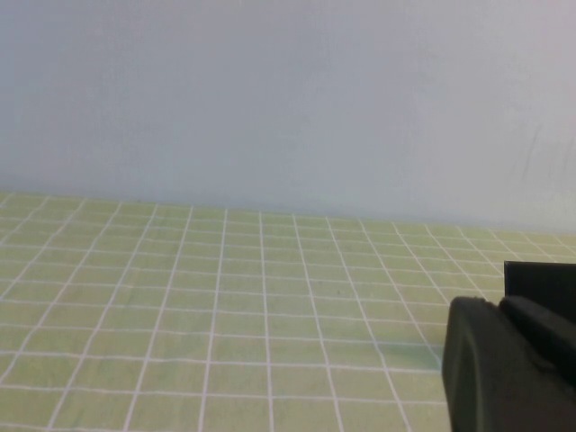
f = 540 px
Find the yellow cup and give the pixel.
not in view
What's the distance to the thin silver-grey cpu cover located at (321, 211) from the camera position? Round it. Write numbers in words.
not in the image
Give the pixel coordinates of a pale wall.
(289, 108)
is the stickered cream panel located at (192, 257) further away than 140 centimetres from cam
no stickered cream panel in this image
